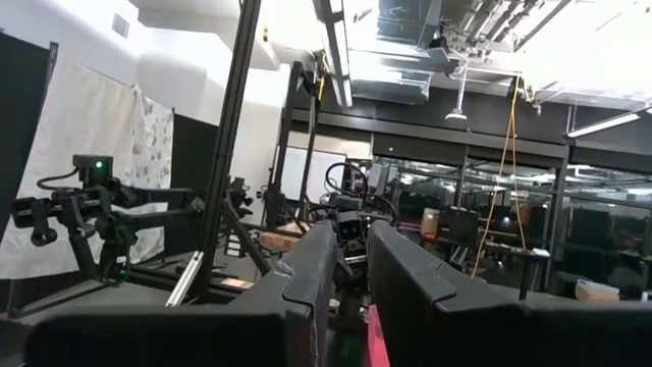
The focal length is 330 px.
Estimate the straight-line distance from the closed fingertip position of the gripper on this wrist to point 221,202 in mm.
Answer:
750

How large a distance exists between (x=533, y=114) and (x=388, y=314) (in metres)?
5.018

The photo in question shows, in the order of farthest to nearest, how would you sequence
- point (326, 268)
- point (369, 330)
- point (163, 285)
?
point (163, 285), point (369, 330), point (326, 268)

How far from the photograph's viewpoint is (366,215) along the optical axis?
2.043 feet

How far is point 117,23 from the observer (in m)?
3.142

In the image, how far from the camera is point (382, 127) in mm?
4528

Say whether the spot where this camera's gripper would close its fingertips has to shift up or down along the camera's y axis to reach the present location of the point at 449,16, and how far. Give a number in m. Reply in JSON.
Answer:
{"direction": "up", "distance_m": 1.660}

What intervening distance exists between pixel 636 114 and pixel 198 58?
490.2 cm

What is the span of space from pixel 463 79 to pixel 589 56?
4.095 ft

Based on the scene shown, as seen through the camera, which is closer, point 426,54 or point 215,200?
point 215,200

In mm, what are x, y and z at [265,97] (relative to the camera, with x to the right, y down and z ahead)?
(-712, -1038, 3990)

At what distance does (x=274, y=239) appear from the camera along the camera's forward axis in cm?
182.8

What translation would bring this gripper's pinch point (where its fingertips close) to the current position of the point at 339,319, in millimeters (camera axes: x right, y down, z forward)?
(23, 282, 621)

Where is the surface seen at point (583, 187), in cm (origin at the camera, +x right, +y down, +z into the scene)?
(318.0, 4.3, 402.5)

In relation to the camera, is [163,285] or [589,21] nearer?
[163,285]

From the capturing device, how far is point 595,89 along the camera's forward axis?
12.576 feet

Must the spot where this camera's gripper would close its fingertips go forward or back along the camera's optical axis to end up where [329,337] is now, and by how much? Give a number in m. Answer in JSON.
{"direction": "forward", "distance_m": 0.549}

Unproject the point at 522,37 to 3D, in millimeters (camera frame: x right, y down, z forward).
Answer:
(1990, -1473, 3300)

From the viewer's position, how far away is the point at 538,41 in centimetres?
334.1

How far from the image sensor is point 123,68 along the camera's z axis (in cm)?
326.9

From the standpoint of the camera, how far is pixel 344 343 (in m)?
0.646

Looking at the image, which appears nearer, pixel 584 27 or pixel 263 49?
pixel 584 27

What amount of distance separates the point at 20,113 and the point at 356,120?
11.641 feet

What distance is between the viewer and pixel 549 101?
420.3 cm

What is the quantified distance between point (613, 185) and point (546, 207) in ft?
2.683

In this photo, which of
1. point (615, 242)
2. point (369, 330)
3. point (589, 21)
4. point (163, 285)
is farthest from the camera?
point (615, 242)

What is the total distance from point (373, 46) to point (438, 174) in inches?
71.40
